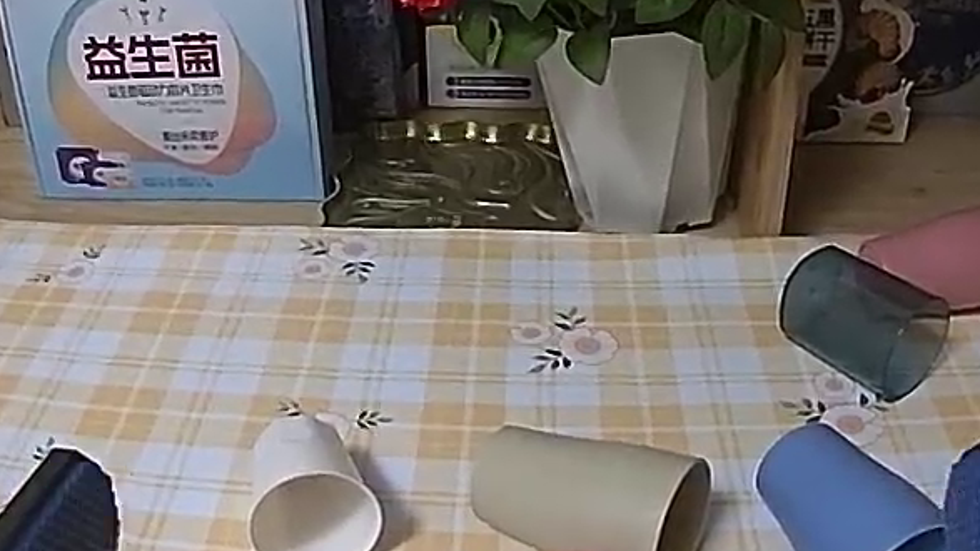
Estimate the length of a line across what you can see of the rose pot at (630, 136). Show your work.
True size ≈ 13.6 cm
Opposite edges: (559, 147), (734, 121)
Apparent size = sqrt((734 - 559)^2 + (147 - 121)^2) = 177 px
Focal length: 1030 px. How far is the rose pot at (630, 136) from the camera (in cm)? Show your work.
Distance = focal length * true size / apparent size = 1030 * 13.6 / 177 = 79.1 cm
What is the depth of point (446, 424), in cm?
59.0
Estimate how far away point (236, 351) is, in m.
0.648
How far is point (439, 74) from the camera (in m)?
1.018
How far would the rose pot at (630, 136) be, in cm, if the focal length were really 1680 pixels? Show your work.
Distance = focal length * true size / apparent size = 1680 * 13.6 / 177 = 129.1 cm
